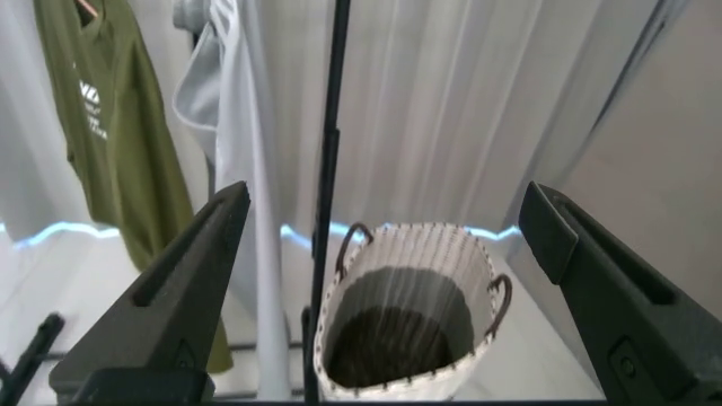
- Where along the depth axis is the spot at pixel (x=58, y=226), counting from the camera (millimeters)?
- Approximately 1319 mm
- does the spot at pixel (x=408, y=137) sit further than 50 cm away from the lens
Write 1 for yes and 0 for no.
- 1
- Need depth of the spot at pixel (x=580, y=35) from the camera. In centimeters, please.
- Approximately 119.7 cm
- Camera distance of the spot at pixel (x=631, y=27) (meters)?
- Approximately 1.187 m
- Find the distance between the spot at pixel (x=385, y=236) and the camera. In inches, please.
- Approximately 35.6 in
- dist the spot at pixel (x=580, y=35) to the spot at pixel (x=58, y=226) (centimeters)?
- Approximately 196.9 cm
